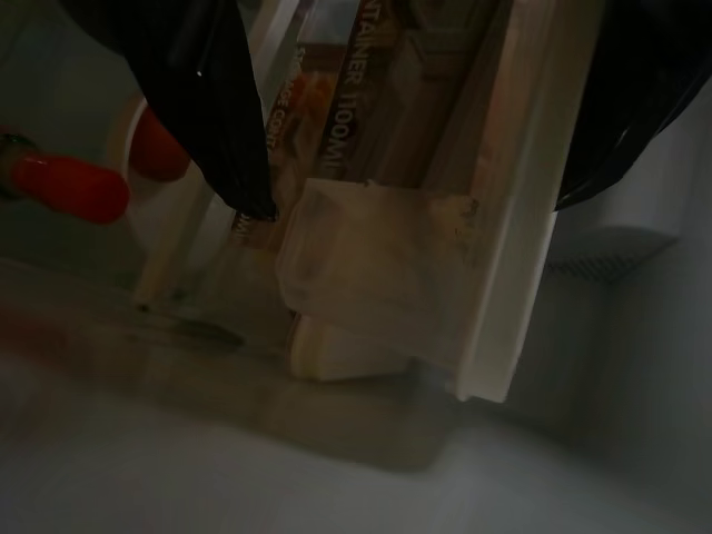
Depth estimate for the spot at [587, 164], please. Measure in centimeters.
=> It's roughly 8.5 cm from the lens.
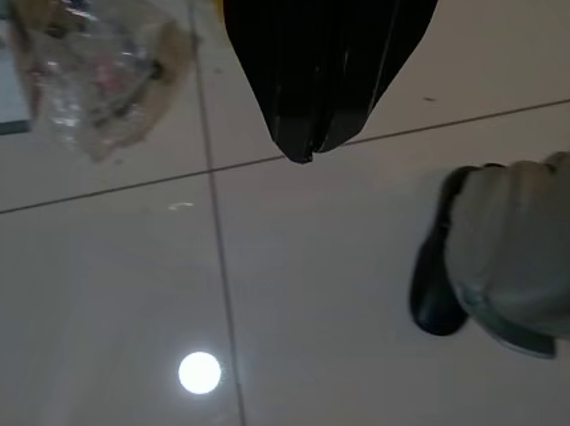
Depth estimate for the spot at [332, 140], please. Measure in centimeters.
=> It's roughly 9.2 cm from the lens.
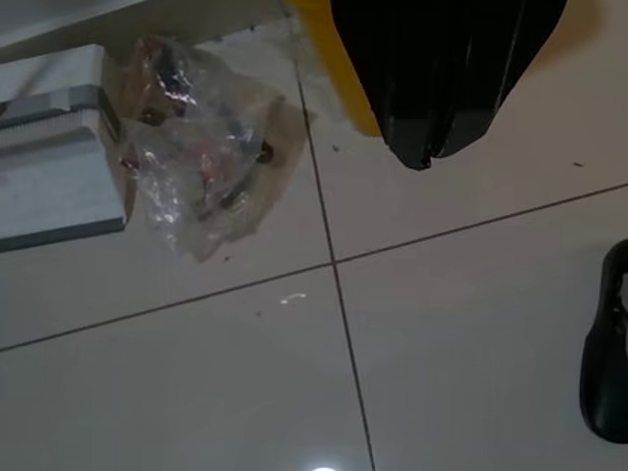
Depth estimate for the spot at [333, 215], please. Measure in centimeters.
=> It's roughly 69.7 cm from the lens.
